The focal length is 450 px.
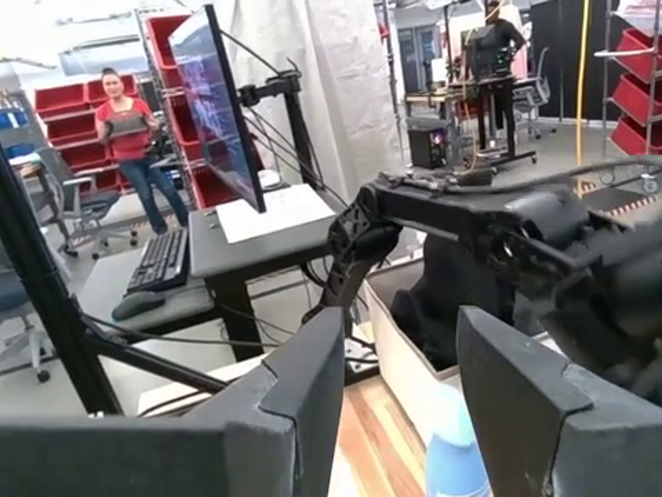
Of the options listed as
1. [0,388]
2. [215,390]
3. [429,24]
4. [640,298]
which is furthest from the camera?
[429,24]

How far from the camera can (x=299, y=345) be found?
3.21 inches

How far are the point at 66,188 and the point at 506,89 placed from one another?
4841mm

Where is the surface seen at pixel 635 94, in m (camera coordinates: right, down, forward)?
(2.487, -1.258, 3.461)

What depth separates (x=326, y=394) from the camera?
0.255 feet

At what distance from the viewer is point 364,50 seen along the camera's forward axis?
238.5 centimetres

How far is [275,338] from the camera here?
120.6 cm

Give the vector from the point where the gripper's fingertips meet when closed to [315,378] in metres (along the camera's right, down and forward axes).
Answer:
(-0.019, 0.001, -0.040)

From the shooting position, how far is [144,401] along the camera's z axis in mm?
857

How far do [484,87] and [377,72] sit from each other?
2942 millimetres

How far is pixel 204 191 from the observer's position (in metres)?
2.359

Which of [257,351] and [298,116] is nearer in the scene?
[257,351]

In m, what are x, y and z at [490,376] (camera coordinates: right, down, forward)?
(0.030, 0.024, 0.080)

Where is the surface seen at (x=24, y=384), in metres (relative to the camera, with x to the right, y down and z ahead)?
(-1.863, 0.827, 2.759)

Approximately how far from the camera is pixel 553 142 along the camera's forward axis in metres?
5.165

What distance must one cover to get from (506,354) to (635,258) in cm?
24.5

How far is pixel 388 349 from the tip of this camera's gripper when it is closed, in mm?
583

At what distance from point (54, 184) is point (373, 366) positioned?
4.906 metres

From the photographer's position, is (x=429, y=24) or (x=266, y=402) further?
(x=429, y=24)

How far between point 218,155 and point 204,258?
34.1 cm

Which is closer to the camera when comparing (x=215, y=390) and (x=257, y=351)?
(x=215, y=390)

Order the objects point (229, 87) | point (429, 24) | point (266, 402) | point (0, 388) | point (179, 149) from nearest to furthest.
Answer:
1. point (266, 402)
2. point (229, 87)
3. point (179, 149)
4. point (0, 388)
5. point (429, 24)

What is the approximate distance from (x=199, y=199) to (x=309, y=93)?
0.798 metres

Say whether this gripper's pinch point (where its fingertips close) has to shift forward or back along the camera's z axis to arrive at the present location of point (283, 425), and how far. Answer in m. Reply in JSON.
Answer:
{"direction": "back", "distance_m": 0.053}

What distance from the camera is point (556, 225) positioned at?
0.310 metres

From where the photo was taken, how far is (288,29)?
7.058 feet

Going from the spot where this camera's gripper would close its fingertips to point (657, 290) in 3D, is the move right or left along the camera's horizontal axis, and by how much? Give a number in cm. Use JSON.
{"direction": "right", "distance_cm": 17.5}
